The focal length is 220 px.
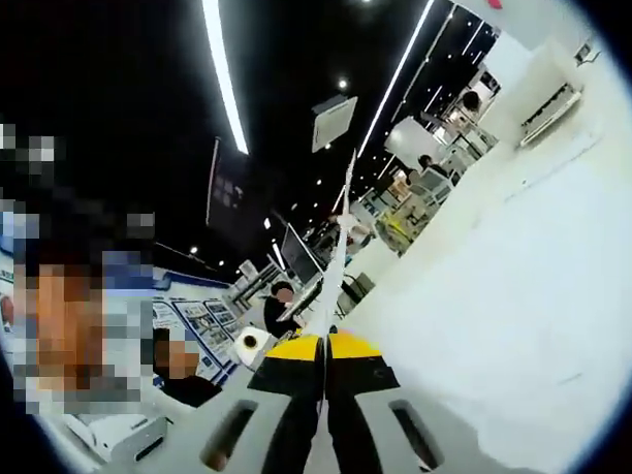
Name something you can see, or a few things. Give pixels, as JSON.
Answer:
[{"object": "table", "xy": [507, 296]}, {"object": "printer", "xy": [548, 111]}]

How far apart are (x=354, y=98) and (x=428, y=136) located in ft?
10.33

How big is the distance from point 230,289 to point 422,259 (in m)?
4.99

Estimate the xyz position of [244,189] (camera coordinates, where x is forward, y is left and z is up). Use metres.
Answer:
(0.887, 0.311, 0.205)

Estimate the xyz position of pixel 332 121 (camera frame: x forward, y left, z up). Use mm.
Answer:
(3094, -244, 1840)

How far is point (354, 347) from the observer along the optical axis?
0.09 metres

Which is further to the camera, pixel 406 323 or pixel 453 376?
pixel 406 323

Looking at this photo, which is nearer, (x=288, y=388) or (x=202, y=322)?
(x=288, y=388)

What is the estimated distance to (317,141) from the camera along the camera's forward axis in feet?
11.11

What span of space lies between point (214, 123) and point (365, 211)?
140.45 inches

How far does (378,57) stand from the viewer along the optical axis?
2.56 m

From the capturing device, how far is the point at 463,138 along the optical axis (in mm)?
2572

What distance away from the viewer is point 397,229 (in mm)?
2581

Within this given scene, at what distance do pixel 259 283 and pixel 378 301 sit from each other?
468.9 centimetres

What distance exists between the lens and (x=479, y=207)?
0.41 meters

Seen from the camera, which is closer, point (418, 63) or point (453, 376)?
point (453, 376)

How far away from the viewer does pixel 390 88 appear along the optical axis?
3.38 metres

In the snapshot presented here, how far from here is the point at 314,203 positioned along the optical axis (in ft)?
17.53
